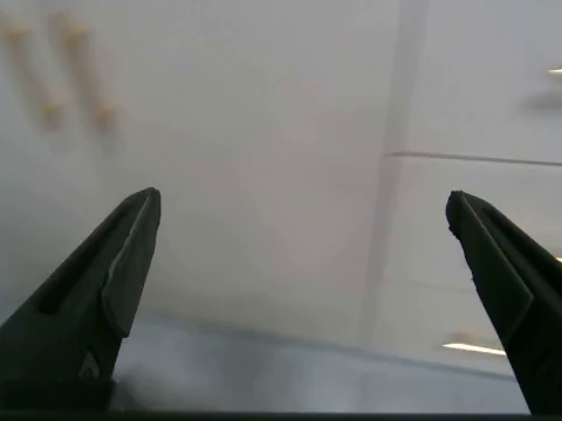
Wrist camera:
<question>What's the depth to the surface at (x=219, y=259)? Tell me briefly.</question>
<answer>The camera is 0.677 m from the surface at (x=219, y=259).</answer>
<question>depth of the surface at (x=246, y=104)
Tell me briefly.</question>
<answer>I'd say 0.458 m.</answer>
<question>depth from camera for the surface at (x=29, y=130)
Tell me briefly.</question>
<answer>The depth is 0.531 m.</answer>
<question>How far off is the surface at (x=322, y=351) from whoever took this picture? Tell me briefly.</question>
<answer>0.811 m, roughly.</answer>
